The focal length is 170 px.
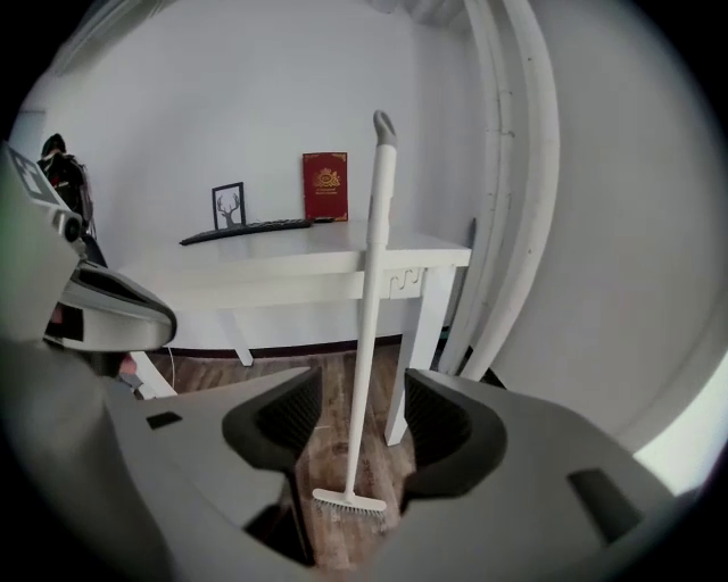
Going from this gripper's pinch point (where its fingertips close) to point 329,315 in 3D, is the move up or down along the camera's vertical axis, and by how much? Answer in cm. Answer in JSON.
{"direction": "down", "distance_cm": 9.2}

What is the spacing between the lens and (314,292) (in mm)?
217

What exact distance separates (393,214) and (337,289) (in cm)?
63.4

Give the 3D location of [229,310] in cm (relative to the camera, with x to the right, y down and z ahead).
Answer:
(-71.0, 12.0, 74.9)

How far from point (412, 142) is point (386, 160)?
2.337 feet

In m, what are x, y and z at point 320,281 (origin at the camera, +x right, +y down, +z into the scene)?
(-0.057, -0.008, 0.210)

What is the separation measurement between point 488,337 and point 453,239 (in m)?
0.540

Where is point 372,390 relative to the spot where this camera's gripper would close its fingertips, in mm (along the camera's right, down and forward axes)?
(39, 460, 674)

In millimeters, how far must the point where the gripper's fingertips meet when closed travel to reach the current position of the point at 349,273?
129

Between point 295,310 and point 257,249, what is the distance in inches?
26.96

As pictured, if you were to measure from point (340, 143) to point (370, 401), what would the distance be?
1141mm

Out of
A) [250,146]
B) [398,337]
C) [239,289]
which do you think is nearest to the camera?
[239,289]

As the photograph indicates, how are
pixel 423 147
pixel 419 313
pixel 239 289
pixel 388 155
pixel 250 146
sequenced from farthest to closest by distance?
pixel 423 147 → pixel 250 146 → pixel 419 313 → pixel 239 289 → pixel 388 155

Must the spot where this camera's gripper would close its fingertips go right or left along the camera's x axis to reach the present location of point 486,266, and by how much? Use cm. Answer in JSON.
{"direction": "right", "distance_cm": 42.9}

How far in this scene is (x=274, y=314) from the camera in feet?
2.689

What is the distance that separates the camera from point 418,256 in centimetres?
19.6

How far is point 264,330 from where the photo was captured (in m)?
0.844

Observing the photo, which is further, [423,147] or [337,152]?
[423,147]

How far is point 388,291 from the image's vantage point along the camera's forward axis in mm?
239

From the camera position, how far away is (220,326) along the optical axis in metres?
0.785

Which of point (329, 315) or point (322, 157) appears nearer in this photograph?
point (322, 157)

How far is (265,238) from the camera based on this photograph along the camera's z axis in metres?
0.305

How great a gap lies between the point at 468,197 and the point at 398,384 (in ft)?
2.996

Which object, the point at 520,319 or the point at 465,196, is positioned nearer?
the point at 520,319

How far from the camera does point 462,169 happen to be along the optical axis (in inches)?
26.97

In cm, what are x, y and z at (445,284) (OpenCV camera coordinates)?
(11.9, -0.4, 24.4)

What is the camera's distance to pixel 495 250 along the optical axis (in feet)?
1.603
